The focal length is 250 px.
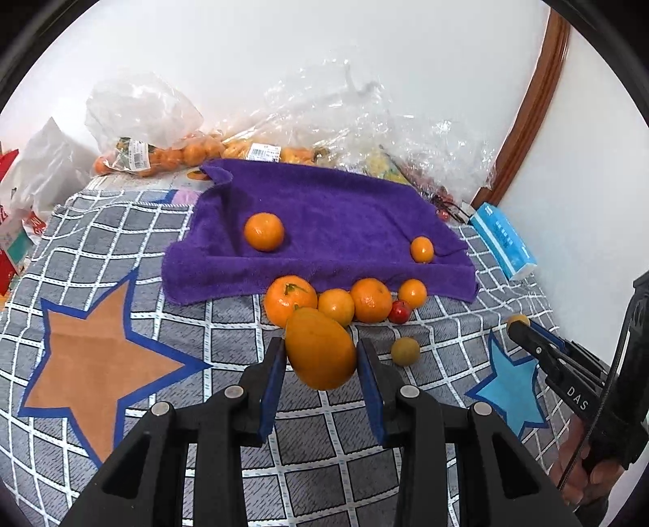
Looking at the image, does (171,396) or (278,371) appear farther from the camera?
(171,396)

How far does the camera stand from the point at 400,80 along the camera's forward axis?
1.211ft

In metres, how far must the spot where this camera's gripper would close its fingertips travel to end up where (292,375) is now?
0.063

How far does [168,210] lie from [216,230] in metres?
0.114

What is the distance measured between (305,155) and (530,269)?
48.3cm

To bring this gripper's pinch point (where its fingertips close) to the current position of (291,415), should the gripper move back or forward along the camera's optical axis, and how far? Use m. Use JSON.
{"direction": "forward", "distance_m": 0.024}

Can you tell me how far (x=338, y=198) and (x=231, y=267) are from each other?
9.31 inches

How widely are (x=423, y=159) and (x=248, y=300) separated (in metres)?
0.408

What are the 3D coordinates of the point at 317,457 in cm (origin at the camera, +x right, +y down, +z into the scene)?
(-0.2, 11.6, 13.5)

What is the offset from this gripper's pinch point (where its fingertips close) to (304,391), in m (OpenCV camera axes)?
(-0.012, 0.046, 0.040)

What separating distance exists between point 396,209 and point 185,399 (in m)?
0.399

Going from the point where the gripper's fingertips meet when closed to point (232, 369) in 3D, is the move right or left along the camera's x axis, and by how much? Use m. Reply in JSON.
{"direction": "left", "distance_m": 0.064}

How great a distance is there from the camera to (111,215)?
21.3cm

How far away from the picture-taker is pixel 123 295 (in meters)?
0.170

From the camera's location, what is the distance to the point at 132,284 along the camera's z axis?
18.1 cm

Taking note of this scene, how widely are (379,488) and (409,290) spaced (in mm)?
190

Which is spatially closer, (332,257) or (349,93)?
(332,257)

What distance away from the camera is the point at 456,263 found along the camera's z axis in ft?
1.047

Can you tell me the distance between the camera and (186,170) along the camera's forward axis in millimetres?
333

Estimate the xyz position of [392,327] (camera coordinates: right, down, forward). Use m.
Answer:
(0.071, 0.045, 0.234)

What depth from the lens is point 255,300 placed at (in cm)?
21.4

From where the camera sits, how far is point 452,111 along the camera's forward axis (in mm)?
430

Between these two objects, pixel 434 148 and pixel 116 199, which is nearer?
pixel 116 199

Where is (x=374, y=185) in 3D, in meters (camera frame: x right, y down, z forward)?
(0.091, -0.162, 0.393)

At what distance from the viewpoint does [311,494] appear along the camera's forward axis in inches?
4.63

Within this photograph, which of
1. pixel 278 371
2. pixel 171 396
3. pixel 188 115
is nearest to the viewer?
pixel 278 371

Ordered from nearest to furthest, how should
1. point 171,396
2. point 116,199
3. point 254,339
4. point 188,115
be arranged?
point 171,396 → point 254,339 → point 116,199 → point 188,115
